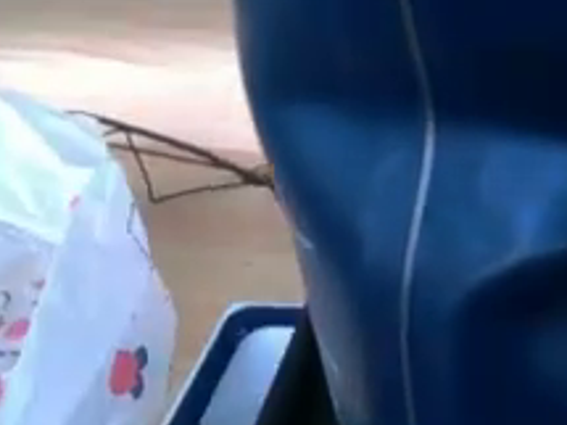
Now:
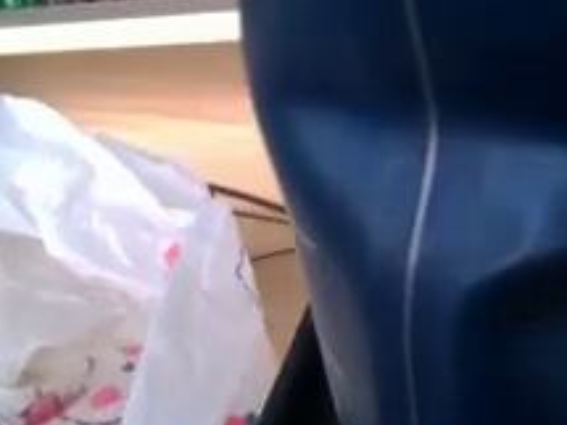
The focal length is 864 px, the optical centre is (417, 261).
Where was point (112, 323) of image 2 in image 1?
[27, 259]
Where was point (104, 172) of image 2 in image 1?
[12, 130]
